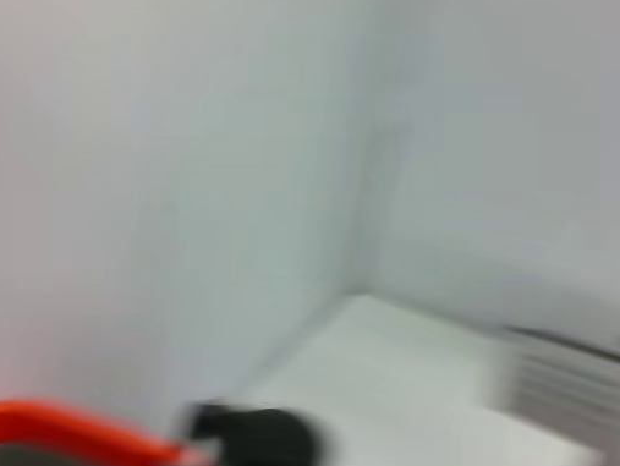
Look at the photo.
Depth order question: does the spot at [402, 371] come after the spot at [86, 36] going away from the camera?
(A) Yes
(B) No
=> A
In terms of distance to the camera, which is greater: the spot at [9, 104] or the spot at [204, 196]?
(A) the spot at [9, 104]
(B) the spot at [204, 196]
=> B
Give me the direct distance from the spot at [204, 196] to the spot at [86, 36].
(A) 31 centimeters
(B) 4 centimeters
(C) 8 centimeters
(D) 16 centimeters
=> D
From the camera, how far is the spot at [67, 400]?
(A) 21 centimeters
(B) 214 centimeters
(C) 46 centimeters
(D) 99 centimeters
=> C
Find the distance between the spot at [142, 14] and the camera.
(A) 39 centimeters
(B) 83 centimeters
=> A
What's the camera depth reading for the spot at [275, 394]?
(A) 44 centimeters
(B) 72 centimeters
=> B
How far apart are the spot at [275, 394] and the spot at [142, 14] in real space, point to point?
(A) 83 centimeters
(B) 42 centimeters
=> B
